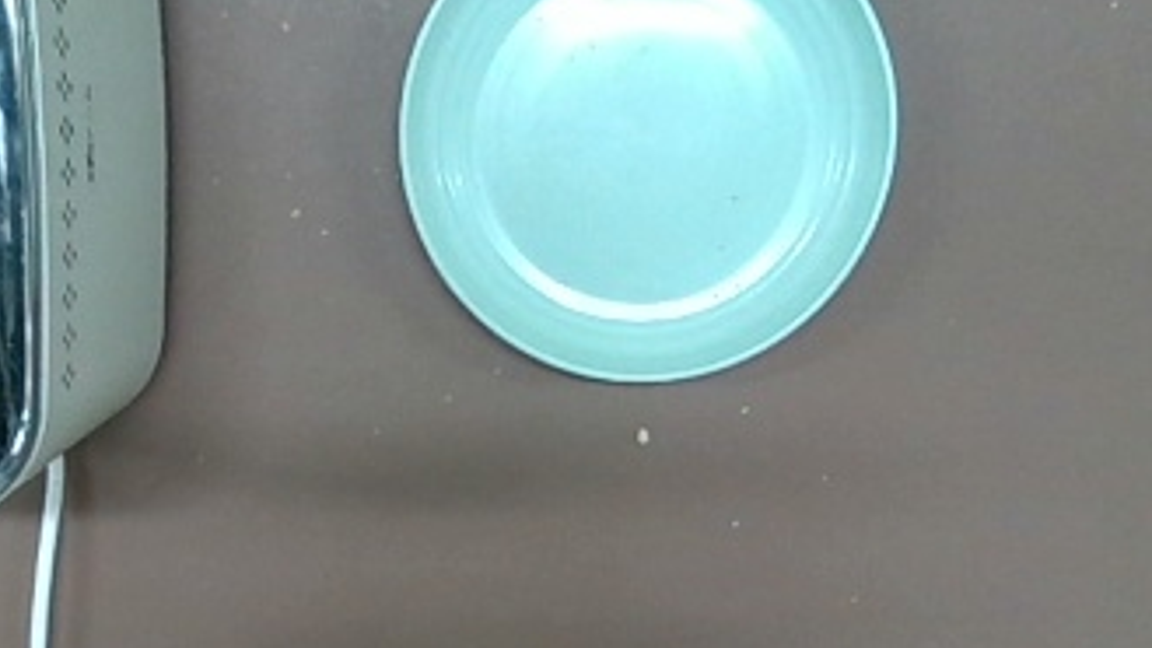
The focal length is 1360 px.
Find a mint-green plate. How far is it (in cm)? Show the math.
Position in the image: (649, 89)
Edges: (400, 127), (894, 127)
Span in pixels = 894 − 400 = 494 px
Physical span ≈ 19.9 cm
Distance = focal length × physical span ÷ span in pixels = 1360 × 19.9 ÷ 494 = 54.8 cm
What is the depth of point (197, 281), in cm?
58.6
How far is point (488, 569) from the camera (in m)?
0.618
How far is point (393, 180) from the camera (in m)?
0.574
